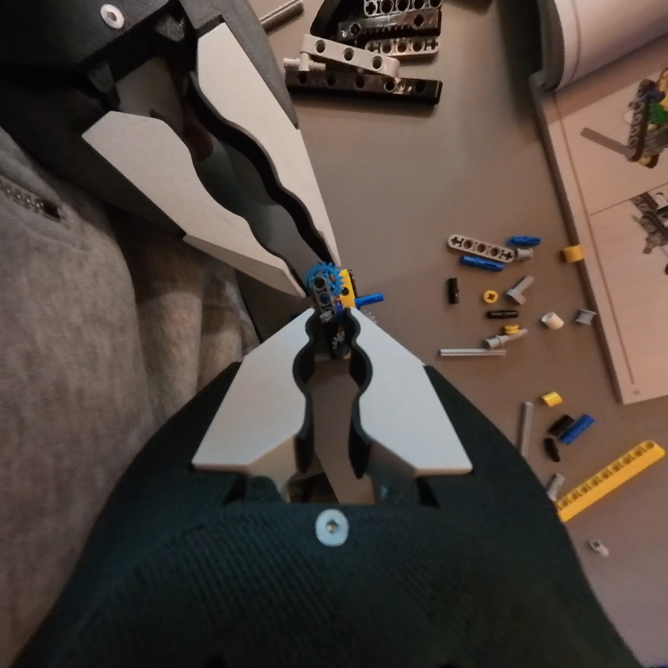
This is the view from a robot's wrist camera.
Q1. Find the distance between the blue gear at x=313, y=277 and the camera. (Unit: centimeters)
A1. 14.4 centimeters

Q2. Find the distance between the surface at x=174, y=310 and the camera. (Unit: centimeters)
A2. 13.4 centimeters

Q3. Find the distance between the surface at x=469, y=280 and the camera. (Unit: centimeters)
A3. 17.4 centimeters

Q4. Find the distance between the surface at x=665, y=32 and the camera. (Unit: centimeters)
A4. 12.7 centimeters

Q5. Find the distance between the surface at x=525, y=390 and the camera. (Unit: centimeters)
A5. 18.4 centimeters

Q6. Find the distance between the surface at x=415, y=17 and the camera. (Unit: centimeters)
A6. 14.2 centimeters

